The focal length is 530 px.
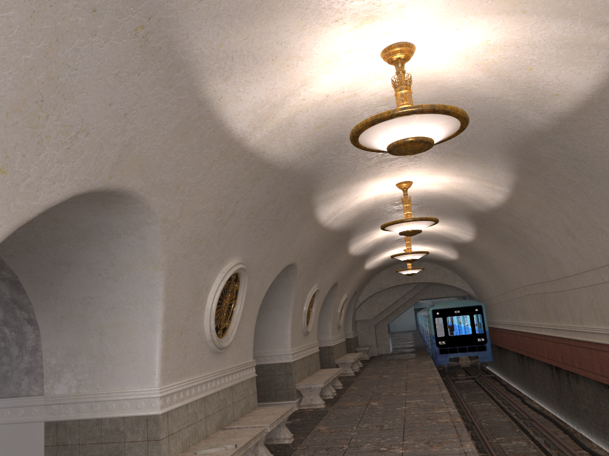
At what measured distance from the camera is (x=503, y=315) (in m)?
17.6

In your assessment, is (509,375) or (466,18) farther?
(509,375)

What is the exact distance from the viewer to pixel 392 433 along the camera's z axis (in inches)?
311

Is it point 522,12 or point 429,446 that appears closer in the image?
point 522,12

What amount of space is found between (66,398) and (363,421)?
5238 mm

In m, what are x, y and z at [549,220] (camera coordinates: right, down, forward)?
(3.96, -0.12, 8.51)

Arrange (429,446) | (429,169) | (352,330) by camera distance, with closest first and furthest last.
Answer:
(429,446) < (429,169) < (352,330)

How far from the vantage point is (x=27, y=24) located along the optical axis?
2562mm

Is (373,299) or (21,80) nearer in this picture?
(21,80)

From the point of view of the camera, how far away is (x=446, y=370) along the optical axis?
21437 mm

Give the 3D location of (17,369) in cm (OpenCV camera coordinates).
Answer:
(-305, 150, 560)

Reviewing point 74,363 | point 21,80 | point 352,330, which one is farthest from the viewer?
point 352,330

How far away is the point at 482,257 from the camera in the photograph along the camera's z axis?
604 inches

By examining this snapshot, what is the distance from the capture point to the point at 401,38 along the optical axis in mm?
4459

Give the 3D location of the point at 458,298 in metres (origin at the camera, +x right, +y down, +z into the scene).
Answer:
(8.46, 3.90, 28.91)

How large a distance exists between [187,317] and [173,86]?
9.83 ft

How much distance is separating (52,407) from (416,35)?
5.06 m

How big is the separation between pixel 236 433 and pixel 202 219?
2.71m

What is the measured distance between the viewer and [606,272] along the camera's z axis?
778 cm

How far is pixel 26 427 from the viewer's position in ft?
17.9

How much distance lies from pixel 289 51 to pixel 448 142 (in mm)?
3587

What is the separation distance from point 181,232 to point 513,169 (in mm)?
4856

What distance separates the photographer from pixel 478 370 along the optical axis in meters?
21.2
